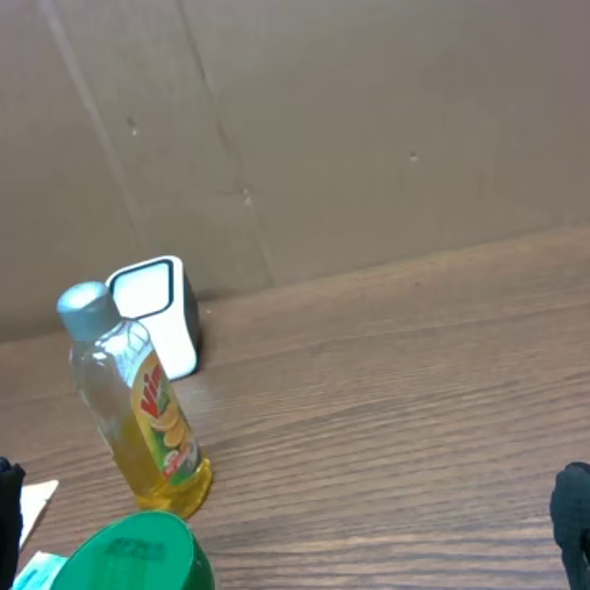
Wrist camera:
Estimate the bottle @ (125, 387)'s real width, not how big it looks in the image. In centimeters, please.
4.9 cm.

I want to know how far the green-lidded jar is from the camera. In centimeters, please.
22.6 cm.

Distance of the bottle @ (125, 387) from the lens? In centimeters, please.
31.5 cm.

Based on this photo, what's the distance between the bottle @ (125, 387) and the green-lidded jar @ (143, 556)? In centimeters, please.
11.1 cm.

